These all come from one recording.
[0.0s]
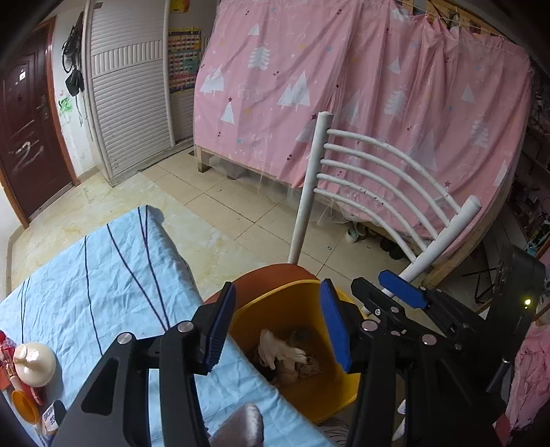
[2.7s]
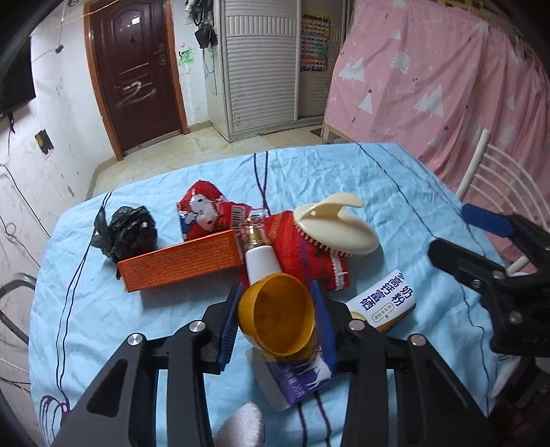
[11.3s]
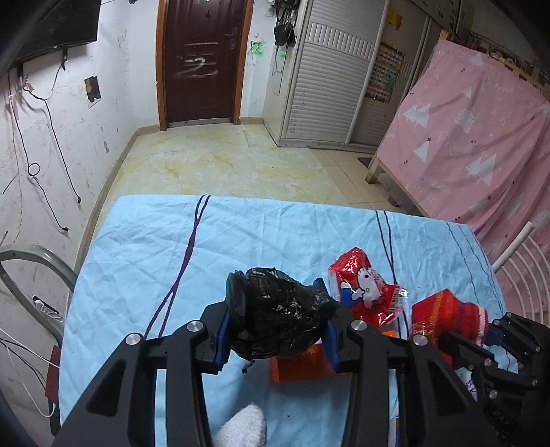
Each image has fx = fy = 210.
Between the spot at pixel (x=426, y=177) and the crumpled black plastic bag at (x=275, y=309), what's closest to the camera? When the spot at pixel (x=426, y=177) and the crumpled black plastic bag at (x=275, y=309) are compared by distance to the camera, the closer is the crumpled black plastic bag at (x=275, y=309).
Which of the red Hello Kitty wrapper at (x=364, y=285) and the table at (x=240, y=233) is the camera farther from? In terms of distance to the camera, between the red Hello Kitty wrapper at (x=364, y=285) and the table at (x=240, y=233) the larger belongs to the table.
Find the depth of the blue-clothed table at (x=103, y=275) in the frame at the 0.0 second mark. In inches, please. Measured from the camera, the blue-clothed table at (x=103, y=275) in the frame at the 0.0 second mark is 7 inches away.
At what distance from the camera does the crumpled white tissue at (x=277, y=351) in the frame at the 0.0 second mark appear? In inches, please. The distance from the camera to the crumpled white tissue at (x=277, y=351) in the frame at the 0.0 second mark comes out to 16 inches.
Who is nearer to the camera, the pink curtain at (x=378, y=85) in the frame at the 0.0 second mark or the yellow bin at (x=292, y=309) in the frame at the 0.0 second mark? Between the yellow bin at (x=292, y=309) in the frame at the 0.0 second mark and the pink curtain at (x=378, y=85) in the frame at the 0.0 second mark, the nearer to the camera turns out to be the yellow bin.
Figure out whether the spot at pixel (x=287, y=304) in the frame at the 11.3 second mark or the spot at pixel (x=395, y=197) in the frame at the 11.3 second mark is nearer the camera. Of the spot at pixel (x=395, y=197) in the frame at the 11.3 second mark and the spot at pixel (x=287, y=304) in the frame at the 11.3 second mark, nearest the camera position is the spot at pixel (x=287, y=304) in the frame at the 11.3 second mark.
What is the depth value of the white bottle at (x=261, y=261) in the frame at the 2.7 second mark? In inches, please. The white bottle at (x=261, y=261) in the frame at the 2.7 second mark sits 5 inches from the camera.
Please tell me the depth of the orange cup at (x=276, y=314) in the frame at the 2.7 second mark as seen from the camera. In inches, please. The camera is separated from the orange cup at (x=276, y=314) in the frame at the 2.7 second mark by 4 inches.
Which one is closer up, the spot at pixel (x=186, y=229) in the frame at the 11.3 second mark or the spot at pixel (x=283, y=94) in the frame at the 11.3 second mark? Of the spot at pixel (x=186, y=229) in the frame at the 11.3 second mark and the spot at pixel (x=283, y=94) in the frame at the 11.3 second mark, nearest the camera position is the spot at pixel (x=186, y=229) in the frame at the 11.3 second mark.
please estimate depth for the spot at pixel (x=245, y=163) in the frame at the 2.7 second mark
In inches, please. The z-distance from the camera to the spot at pixel (x=245, y=163) in the frame at the 2.7 second mark is 10 inches.
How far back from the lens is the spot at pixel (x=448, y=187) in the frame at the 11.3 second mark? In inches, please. The estimated depth of the spot at pixel (x=448, y=187) in the frame at the 11.3 second mark from the camera is 39 inches.
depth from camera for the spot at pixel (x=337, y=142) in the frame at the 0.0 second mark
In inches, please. In camera coordinates, the spot at pixel (x=337, y=142) in the frame at the 0.0 second mark has a depth of 41 inches.
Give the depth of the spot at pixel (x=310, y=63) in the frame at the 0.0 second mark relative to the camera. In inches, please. The spot at pixel (x=310, y=63) in the frame at the 0.0 second mark has a depth from the camera of 32 inches.
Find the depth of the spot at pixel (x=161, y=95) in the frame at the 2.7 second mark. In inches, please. Seen from the camera, the spot at pixel (x=161, y=95) in the frame at the 2.7 second mark lies at a depth of 63 inches.
